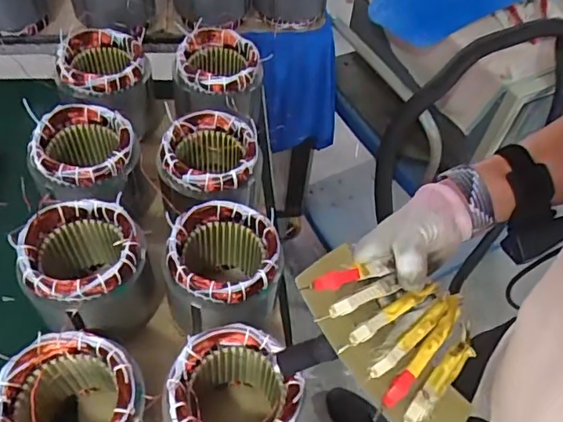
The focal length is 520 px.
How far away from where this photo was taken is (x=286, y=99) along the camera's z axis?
118.9 cm

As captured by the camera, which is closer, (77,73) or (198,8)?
(77,73)

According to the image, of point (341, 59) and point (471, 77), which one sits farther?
point (341, 59)

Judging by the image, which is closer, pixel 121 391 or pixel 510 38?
pixel 121 391

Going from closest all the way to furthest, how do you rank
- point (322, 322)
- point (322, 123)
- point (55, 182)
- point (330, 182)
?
point (322, 322)
point (55, 182)
point (322, 123)
point (330, 182)

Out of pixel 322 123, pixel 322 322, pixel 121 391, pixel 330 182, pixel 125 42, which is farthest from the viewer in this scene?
pixel 330 182

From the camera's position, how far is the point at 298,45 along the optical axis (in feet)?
3.662

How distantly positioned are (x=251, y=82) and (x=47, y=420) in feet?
1.945

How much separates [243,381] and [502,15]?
2.939 ft

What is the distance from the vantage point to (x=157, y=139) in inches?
38.45

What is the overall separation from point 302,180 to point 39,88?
72.5 centimetres

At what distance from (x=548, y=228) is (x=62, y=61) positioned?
774mm

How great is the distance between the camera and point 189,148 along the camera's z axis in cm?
80.8

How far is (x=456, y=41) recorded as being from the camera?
1.056 m

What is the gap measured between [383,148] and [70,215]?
58.5cm

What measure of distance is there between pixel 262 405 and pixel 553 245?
0.417m

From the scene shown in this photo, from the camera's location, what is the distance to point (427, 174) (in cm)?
109.0

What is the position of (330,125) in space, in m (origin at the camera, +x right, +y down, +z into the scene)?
(0.128, -0.222, 1.343)

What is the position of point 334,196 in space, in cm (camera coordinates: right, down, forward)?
(18.2, -4.8, 176.2)

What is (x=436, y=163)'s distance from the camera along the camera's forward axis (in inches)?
42.55

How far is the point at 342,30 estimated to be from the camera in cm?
123.9

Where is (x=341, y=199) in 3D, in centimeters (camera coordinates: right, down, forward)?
(20.8, -4.0, 178.1)

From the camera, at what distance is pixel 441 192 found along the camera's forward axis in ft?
1.569
